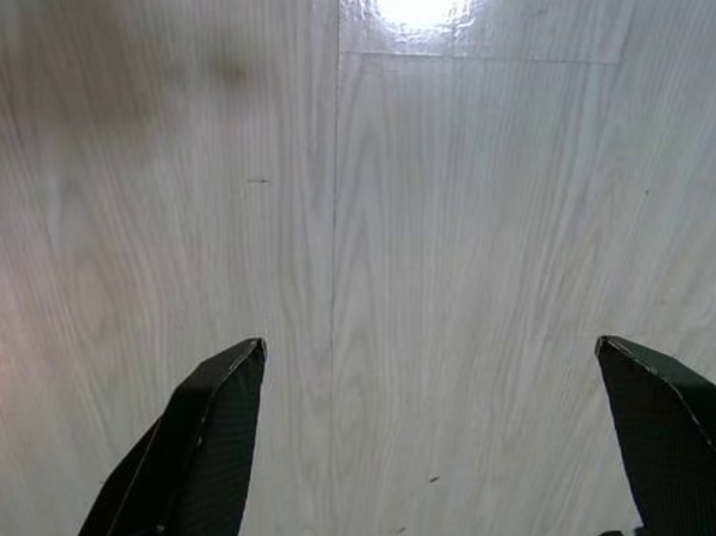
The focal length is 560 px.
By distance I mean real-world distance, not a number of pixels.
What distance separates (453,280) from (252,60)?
18.8 cm

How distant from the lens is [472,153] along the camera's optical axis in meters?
0.334

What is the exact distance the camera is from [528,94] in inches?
12.62

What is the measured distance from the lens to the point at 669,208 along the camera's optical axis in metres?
0.375

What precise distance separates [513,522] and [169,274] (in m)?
0.413

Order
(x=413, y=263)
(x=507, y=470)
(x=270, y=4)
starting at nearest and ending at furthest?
(x=270, y=4)
(x=413, y=263)
(x=507, y=470)

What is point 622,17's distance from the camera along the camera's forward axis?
1.003 feet

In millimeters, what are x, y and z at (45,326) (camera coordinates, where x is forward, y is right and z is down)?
(339, -185, 35)

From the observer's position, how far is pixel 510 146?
0.335 m

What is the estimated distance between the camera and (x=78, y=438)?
1.262ft

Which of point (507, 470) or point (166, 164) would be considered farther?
point (507, 470)

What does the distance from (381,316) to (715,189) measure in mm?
245

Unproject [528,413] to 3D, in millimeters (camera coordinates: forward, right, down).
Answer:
(461, 143, 122)

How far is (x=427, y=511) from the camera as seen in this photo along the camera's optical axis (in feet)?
1.683

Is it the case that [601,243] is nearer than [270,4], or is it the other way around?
[270,4]

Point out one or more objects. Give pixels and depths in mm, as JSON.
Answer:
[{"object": "wooden floor", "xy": [412, 204], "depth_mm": 343}]

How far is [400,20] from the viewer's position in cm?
28.7

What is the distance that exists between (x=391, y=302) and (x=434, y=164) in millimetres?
99
